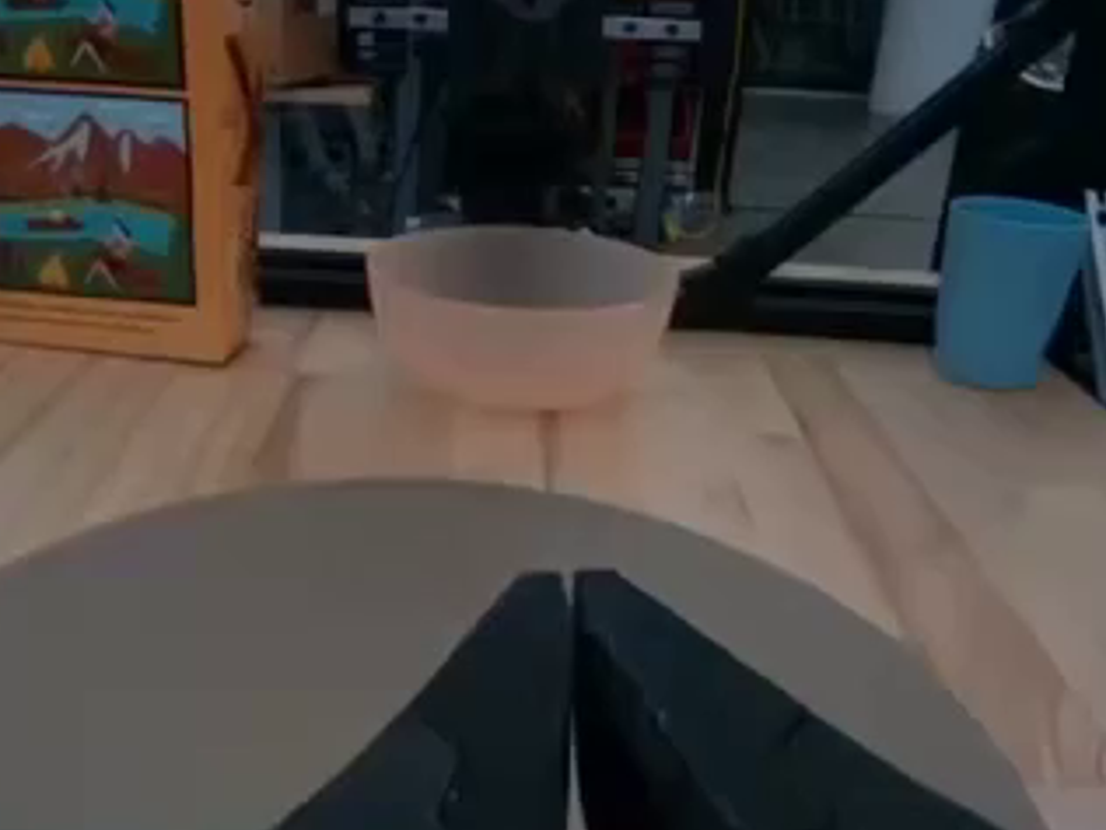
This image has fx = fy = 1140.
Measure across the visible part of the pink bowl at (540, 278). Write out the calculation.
Real span ≈ 15.2 cm
Edge pixels: (379, 318), (666, 318)
Span in the image = 666 − 379 = 287 px
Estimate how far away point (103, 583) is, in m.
0.432
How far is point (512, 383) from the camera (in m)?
0.600
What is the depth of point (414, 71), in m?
0.596
